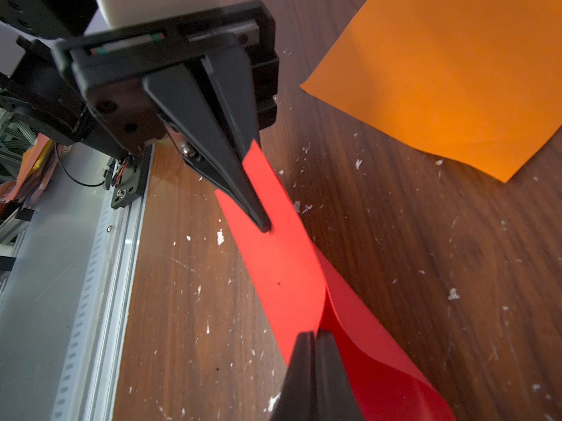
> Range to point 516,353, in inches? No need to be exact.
It's 4 inches away.
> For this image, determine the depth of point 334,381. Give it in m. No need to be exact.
Roughly 0.07 metres.
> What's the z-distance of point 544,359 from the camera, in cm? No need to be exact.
Its depth is about 9 centimetres.
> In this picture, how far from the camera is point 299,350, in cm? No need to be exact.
The camera is 8 centimetres from point 299,350.
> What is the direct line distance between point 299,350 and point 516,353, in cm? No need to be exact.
Estimated: 10 centimetres.
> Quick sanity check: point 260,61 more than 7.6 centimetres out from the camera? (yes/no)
yes
